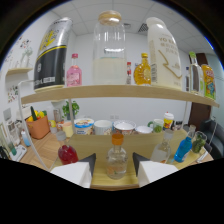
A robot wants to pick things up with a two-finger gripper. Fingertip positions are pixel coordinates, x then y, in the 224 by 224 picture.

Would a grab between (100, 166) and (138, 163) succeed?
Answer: No

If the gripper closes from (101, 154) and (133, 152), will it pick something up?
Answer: Yes

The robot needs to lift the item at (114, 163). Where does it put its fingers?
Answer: [[100, 162], [131, 143]]

